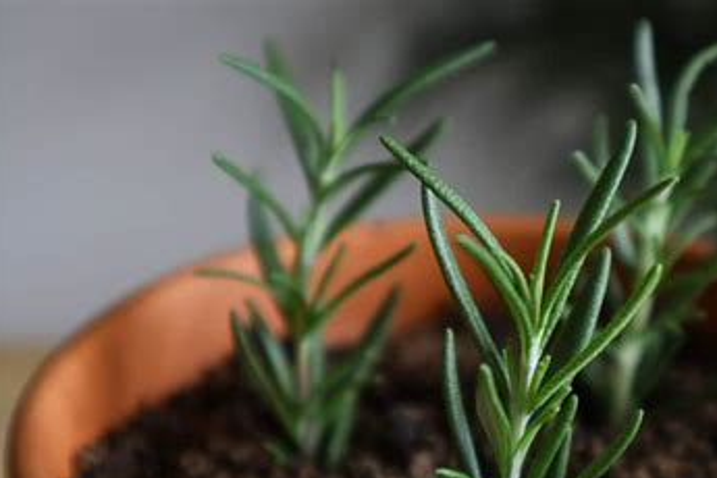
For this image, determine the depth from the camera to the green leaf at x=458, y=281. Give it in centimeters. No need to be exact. 32
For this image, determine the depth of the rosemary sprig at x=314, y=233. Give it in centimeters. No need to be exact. 36
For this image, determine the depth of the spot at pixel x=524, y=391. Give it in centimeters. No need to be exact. 31
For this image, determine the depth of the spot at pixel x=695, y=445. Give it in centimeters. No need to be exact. 37
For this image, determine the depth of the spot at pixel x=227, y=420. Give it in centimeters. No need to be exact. 38
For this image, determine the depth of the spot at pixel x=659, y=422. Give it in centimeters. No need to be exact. 37
